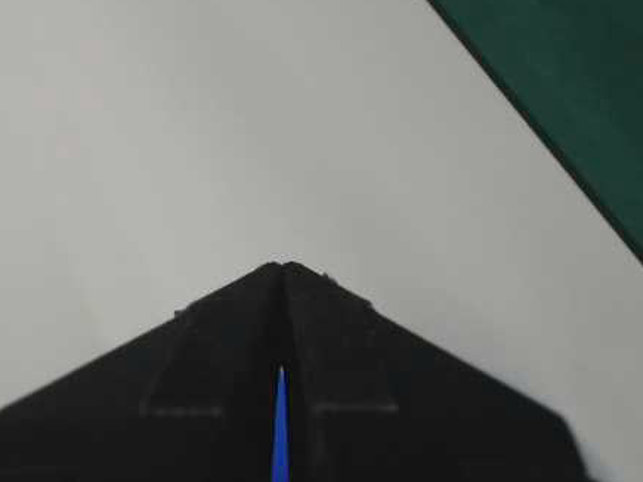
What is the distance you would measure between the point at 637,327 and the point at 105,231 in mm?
181

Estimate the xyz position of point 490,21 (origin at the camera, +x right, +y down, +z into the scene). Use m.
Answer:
(0.066, -0.086, 0.383)

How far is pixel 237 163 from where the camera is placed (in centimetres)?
34.8

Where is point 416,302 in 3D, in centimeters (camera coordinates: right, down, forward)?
(3.1, 2.0, 31.2)

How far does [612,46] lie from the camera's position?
0.373 metres

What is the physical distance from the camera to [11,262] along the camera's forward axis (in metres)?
0.337

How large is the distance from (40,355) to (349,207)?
0.116 metres

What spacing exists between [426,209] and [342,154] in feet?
0.125

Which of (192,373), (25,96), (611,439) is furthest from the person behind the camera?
(25,96)

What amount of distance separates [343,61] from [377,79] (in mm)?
16

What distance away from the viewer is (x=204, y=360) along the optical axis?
0.325ft

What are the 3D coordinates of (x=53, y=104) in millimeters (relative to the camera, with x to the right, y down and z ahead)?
(-104, -53, 373)

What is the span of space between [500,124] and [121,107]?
14.2 centimetres

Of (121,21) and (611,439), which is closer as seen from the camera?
(611,439)

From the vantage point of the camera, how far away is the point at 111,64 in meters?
0.380

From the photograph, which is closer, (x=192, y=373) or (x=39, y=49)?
(x=192, y=373)

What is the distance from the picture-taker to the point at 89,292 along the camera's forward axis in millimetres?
327

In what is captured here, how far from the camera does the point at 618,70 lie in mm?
367

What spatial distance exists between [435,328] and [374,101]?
0.316 feet

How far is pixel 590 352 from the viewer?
29.8cm

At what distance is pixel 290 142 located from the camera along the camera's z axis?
0.351 m

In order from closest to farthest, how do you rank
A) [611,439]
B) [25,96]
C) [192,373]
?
1. [192,373]
2. [611,439]
3. [25,96]
